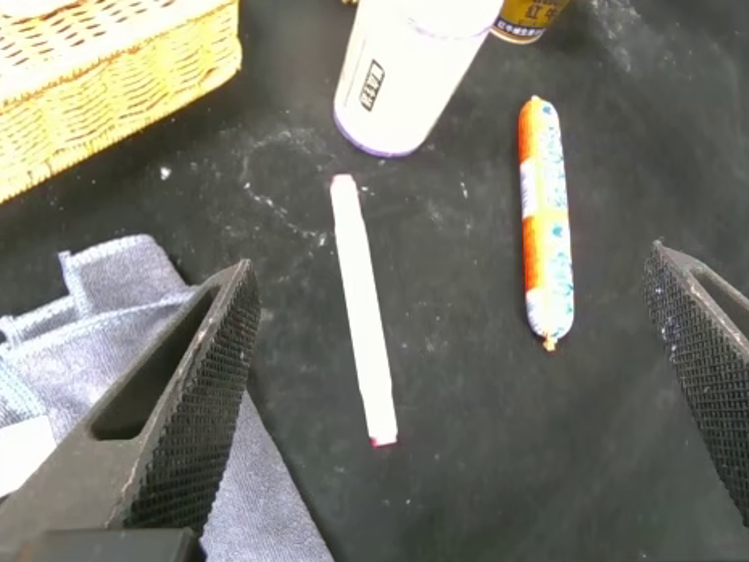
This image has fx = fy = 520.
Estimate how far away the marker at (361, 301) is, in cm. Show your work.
Physical span ~ 15.6 cm
Edge pixels: (341, 174), (385, 444)
Apparent span = sqrt((385 - 341)**2 + (444 - 174)**2) = 274 px
Depth = focal length * physical span / apparent span = 520 * 15.6 / 274 = 29.6 cm
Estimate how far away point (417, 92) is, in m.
0.28
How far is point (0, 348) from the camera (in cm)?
21.0
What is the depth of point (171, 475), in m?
0.08
